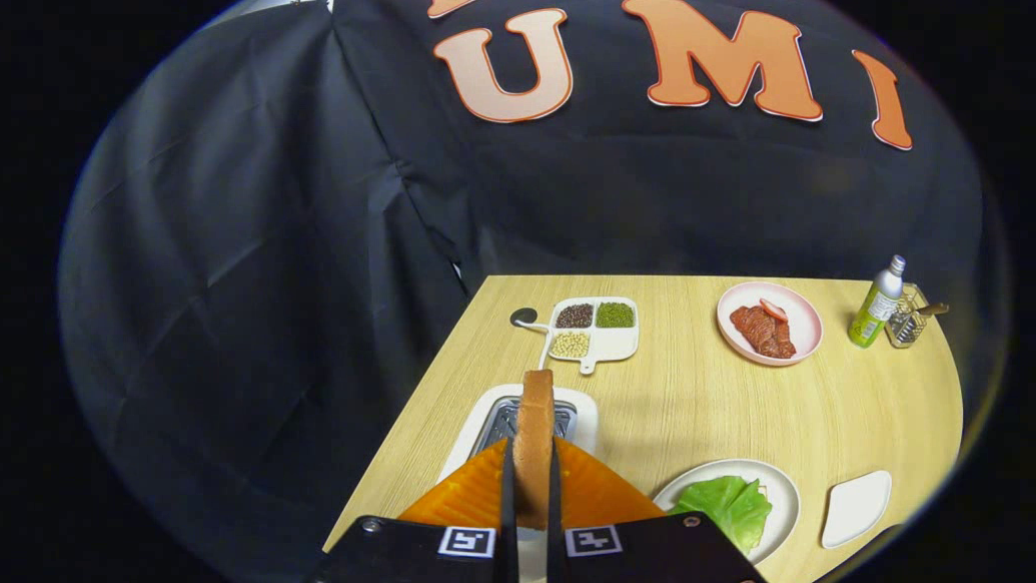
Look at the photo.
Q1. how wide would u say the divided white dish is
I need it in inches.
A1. 5.8

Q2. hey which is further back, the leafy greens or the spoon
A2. spoon

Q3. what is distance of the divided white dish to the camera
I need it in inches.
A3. 20.0

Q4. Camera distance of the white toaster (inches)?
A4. 10.3

